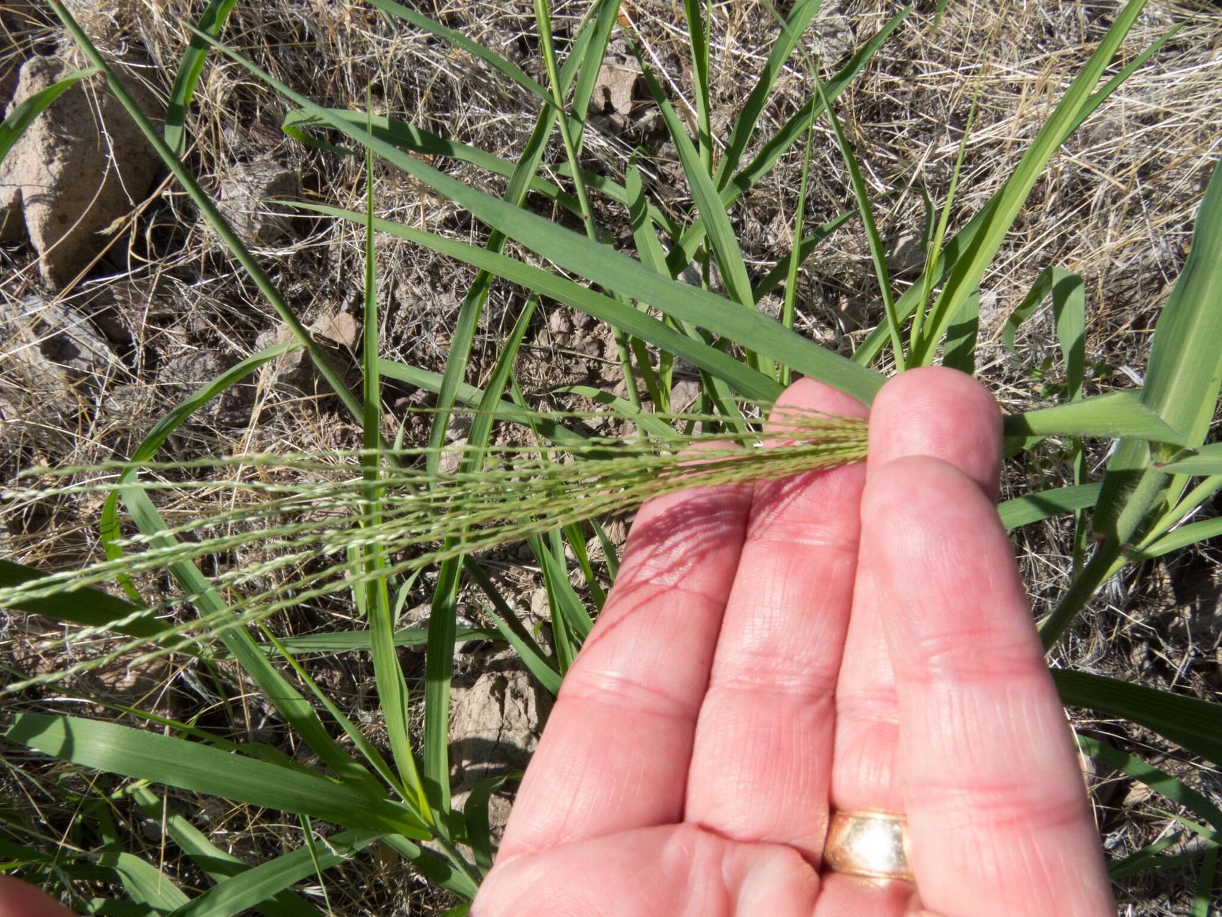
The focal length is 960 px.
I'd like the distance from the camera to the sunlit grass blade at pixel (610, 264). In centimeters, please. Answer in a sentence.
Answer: Measured from the camera, the sunlit grass blade at pixel (610, 264) is 14.5 cm away.
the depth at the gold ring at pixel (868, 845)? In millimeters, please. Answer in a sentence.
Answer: The gold ring at pixel (868, 845) sits 164 mm from the camera.
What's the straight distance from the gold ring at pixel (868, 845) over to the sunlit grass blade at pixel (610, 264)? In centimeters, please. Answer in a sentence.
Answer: The distance separating the gold ring at pixel (868, 845) and the sunlit grass blade at pixel (610, 264) is roughly 10.6 cm.
